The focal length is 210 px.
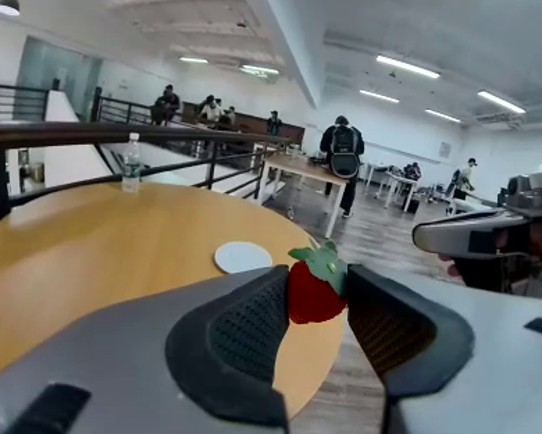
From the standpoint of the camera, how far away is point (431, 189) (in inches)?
203.08

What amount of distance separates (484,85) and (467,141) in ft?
7.653

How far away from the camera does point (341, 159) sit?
2.386m

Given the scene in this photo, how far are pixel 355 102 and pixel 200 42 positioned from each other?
5252mm

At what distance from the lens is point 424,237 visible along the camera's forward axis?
0.171 m

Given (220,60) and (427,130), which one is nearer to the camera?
(427,130)

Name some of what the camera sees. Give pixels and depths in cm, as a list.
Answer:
- plate [243,256]: 61.5 cm
- red toy strawberry [316,288]: 10.4 cm

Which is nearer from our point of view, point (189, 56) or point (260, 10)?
point (260, 10)

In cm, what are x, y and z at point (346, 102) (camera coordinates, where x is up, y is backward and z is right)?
(321.5, -504.9, 208.4)

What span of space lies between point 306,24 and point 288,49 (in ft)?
2.242

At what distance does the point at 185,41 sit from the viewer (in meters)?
5.241

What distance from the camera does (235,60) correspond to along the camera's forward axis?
5.293m

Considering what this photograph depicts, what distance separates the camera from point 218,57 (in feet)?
17.674

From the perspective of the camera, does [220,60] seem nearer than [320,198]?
No

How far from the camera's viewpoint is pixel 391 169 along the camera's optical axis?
4486mm

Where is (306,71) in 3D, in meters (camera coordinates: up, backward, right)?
(2.614, -3.168, 0.559)

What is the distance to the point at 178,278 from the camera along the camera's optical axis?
497 millimetres

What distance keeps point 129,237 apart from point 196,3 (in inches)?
220.61
